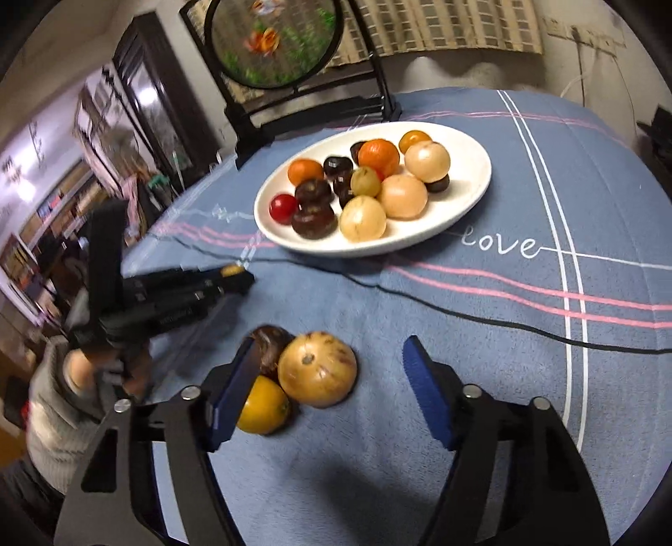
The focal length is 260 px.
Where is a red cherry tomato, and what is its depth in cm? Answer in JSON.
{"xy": [283, 205], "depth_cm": 25.1}
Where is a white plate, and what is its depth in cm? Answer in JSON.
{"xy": [470, 173], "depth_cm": 21.7}
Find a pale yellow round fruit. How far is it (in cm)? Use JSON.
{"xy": [425, 160], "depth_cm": 19.4}
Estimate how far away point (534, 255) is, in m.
0.148
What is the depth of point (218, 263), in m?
0.291
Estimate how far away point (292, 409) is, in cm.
14.7
